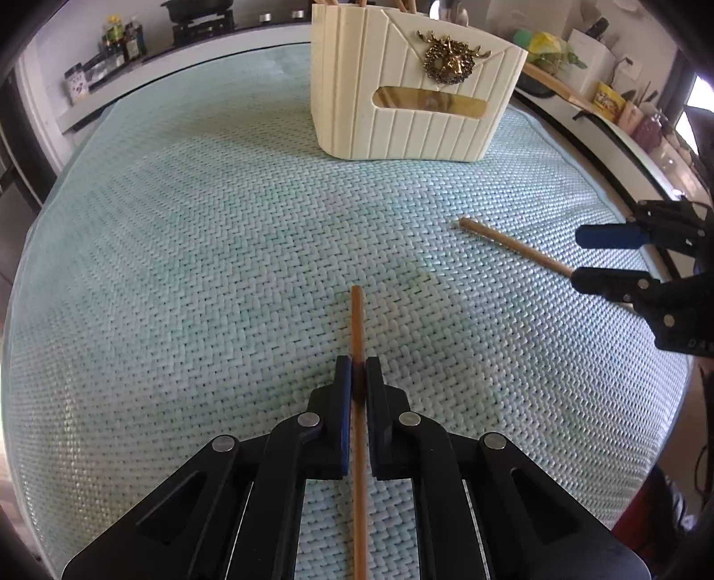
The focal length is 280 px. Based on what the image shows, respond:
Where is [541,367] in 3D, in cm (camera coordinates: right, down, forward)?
(11.1, 4.3, 13.2)

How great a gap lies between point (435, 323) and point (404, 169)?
0.126 m

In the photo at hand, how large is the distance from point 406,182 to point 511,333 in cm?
12.7

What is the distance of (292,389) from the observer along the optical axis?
4.72 inches

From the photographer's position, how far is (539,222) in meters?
0.195

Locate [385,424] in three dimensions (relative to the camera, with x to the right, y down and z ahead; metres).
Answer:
(0.009, 0.038, 0.075)

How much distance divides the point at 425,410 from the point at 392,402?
42 mm

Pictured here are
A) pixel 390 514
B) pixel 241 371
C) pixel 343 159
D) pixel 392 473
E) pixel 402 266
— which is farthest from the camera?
pixel 343 159

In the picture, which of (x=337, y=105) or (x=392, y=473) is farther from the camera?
(x=337, y=105)

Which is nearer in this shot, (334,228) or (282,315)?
(282,315)

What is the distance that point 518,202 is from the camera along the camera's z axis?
203 millimetres

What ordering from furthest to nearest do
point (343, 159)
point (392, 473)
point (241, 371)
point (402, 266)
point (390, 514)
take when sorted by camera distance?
point (343, 159) > point (402, 266) > point (241, 371) > point (390, 514) > point (392, 473)

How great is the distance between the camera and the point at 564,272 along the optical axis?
0.168 metres

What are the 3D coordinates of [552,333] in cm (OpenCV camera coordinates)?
(12.9, 2.4, 14.4)

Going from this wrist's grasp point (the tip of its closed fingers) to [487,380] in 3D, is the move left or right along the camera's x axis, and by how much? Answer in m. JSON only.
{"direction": "right", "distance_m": 0.068}

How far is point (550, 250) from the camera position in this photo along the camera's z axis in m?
0.179

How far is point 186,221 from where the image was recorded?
0.530 ft

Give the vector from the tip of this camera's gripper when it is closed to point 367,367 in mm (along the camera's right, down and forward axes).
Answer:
(5, -6, -22)

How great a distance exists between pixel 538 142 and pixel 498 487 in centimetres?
42.3

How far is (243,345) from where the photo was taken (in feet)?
0.418

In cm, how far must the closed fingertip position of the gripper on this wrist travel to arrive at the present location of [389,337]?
2.3

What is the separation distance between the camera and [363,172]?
19.4 centimetres

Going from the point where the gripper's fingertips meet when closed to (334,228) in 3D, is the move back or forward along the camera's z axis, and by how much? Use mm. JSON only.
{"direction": "forward", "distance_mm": 36}

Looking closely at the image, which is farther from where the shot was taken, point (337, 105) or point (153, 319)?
point (337, 105)

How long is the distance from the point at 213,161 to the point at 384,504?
10.52 inches

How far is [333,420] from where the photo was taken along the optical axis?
0.077 meters

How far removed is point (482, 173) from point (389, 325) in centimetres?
17.5
